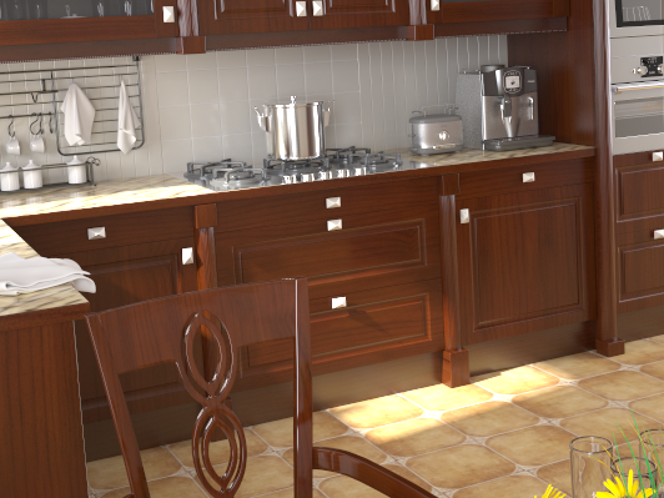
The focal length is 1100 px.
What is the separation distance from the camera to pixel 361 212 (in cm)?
381

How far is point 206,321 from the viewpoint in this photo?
1.66 metres

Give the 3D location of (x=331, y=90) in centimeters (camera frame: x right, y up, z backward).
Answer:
(0, 62, -431)

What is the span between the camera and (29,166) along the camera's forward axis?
149 inches

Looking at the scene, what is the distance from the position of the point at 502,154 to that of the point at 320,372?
1058 mm

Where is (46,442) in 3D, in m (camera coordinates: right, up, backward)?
(-0.55, -0.37, -2.21)

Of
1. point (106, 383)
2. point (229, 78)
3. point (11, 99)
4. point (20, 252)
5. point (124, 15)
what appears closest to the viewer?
point (106, 383)

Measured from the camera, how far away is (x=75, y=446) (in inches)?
87.9

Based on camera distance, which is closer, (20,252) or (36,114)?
(20,252)

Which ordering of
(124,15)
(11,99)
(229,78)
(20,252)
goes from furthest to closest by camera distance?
(229,78) → (11,99) → (124,15) → (20,252)

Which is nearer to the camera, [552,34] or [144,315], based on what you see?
[144,315]

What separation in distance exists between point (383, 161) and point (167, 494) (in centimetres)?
138

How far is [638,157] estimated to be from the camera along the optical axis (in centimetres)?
427

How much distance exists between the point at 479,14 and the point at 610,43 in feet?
1.80

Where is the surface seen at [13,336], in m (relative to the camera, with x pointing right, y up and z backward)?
(-0.60, -0.16, -2.15)

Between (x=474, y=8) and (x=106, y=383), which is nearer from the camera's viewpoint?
(x=106, y=383)

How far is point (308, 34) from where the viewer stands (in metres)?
3.77

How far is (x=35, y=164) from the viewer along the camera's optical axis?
3.91m

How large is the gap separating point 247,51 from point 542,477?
6.32 ft

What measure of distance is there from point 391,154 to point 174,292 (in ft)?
3.06

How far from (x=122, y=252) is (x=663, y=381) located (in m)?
1.94

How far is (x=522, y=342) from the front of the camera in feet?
13.8

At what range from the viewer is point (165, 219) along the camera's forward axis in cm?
353
